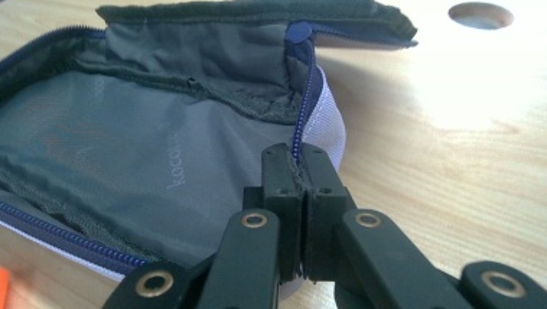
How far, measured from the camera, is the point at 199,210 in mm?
153

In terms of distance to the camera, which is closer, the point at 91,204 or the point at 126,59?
the point at 91,204

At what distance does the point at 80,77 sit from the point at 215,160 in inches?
5.20

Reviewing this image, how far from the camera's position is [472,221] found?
156 millimetres

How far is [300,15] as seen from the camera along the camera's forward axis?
170 mm

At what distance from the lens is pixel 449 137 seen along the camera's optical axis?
7.46 inches

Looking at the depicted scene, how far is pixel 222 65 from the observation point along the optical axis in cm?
19.8

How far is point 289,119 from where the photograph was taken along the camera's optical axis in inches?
7.12

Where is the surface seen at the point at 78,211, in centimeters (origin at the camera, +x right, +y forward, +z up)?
(-10.2, 16.1, -3.0)

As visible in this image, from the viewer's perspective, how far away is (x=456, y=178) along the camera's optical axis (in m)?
0.17

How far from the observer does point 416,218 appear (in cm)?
16.0

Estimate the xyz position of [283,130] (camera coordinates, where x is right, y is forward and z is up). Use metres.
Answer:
(0.006, 0.178, 0.013)

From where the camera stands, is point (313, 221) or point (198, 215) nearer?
point (313, 221)

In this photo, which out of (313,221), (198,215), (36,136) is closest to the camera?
(313,221)

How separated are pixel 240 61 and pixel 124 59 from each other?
0.298 feet

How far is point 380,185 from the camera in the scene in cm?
17.3

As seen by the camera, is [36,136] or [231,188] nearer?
[231,188]

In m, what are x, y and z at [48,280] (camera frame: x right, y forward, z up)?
(-0.115, 0.157, -0.065)

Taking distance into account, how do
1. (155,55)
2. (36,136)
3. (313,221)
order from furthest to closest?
(155,55), (36,136), (313,221)

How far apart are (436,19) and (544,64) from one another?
0.285 feet

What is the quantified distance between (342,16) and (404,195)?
0.10 meters

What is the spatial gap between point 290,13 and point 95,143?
5.35 inches

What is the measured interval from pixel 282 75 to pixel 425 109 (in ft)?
0.32
